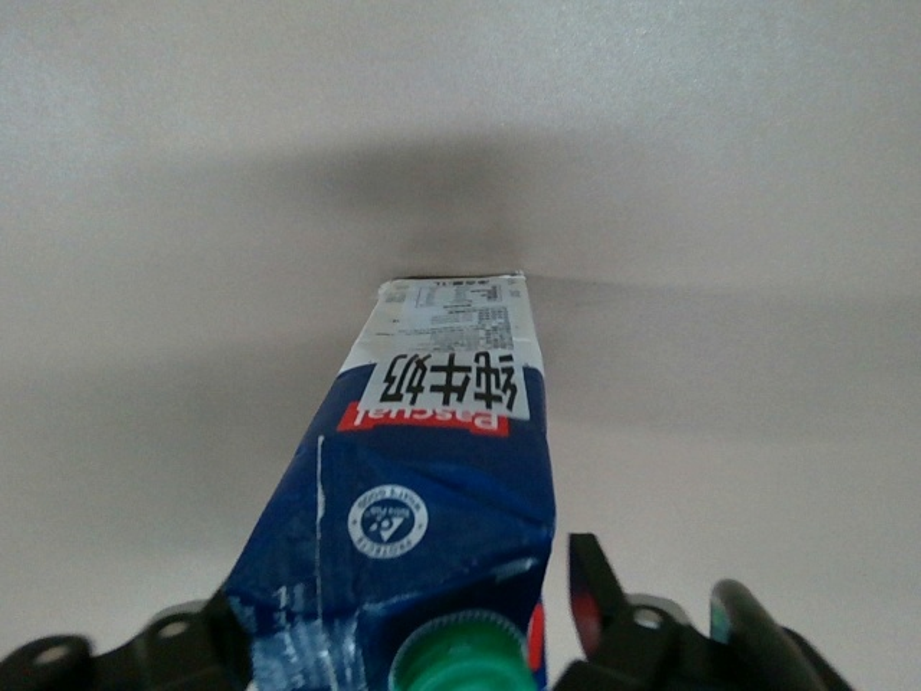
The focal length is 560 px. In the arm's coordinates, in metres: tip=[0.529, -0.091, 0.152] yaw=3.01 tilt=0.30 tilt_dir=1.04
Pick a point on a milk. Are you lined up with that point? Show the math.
Milk: pixel (432, 477)
Spot straight below the gripper: (474, 349)
Offset right in the picture ≈ 0.006 m (measured in the arm's xy plane; from this camera angle, the point appears left of the landing spot)
Offset up in the picture ≈ 0.043 m (measured in the arm's xy plane; from this camera angle, the point appears below the landing spot)
Picture right, in the arm's axes = (cos(yaw), sin(yaw)) = (cos(3.01), sin(3.01)) = (-0.991, 0.131)
Picture up, in the arm's axes = (-sin(yaw), cos(yaw)) = (-0.131, -0.991)
Move = offset right · picture right + offset up · picture up = 0.006 · (-0.991, 0.131) + 0.043 · (-0.131, -0.991) = (-0.012, -0.042) m
Goal = tip + move = (0.529, -0.091) + (-0.012, -0.042) = (0.517, -0.133) m
Distance to move = √((-0.012)² + (-0.042)²) = 0.044 m
Lined up (within 0.02 m)? 0.044 ≥ 0.02, so no
